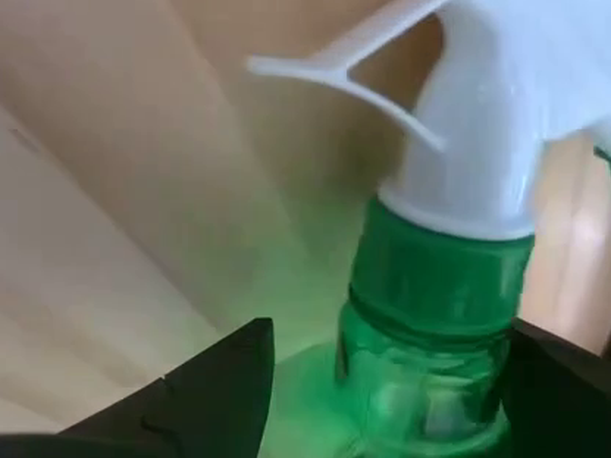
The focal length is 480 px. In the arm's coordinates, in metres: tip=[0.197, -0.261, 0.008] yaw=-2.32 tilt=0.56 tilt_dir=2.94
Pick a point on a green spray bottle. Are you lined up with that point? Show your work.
Green spray bottle: at (560, 55)
Spot straight below the gripper: (388, 336)
Error right in the picture ≈ 0.020 m
Error up in the picture ≈ 0.064 m
Picture right, in the arm's axes = (cos(yaw), sin(yaw)) = (cos(-2.32), sin(-2.32)) = (-0.681, -0.732)
Picture up, in the arm's axes = (-sin(yaw), cos(yaw)) = (0.732, -0.681)
Move = error right · picture right + error up · picture up = 0.020 · (-0.681, -0.732) + 0.064 · (0.732, -0.681) = (0.033, -0.058) m
Goal = tip + move = (0.197, -0.261) + (0.033, -0.058) = (0.230, -0.319) m
Length of the move = √(0.033² + (-0.058)²) = 0.067 m
Lined up (within 0.02 m)? 0.067 ≥ 0.02, so no
